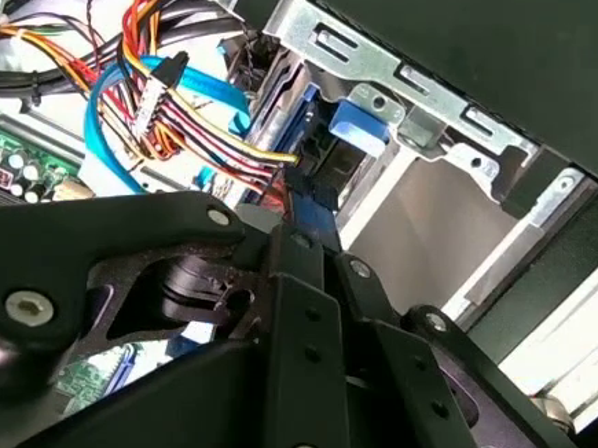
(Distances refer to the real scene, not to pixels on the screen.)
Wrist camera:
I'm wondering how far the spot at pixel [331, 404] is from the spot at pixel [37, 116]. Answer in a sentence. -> In the real scene, the spot at pixel [37, 116] and the spot at pixel [331, 404] are separated by 29.3 cm, point to point.
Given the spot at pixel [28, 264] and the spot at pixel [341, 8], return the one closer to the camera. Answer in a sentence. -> In the comparison between the spot at pixel [28, 264] and the spot at pixel [341, 8], the closer to the camera is the spot at pixel [28, 264].
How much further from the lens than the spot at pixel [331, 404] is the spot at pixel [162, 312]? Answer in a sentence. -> Depth-wise, the spot at pixel [162, 312] exceeds the spot at pixel [331, 404] by 3.3 cm.
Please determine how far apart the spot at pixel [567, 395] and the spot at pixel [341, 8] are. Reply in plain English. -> Straight-line distance, the spot at pixel [567, 395] to the spot at pixel [341, 8]: 40.8 cm.
